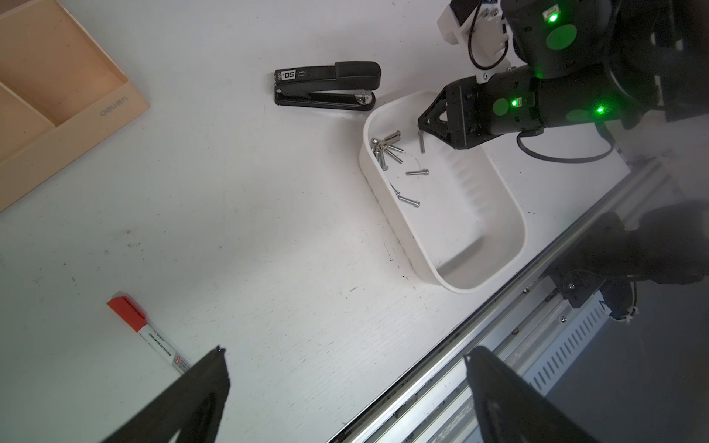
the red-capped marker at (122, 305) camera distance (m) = 0.260
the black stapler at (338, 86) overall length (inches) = 5.6
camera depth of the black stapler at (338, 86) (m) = 0.351
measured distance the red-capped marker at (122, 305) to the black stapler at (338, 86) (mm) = 355
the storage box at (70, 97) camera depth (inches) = 11.5
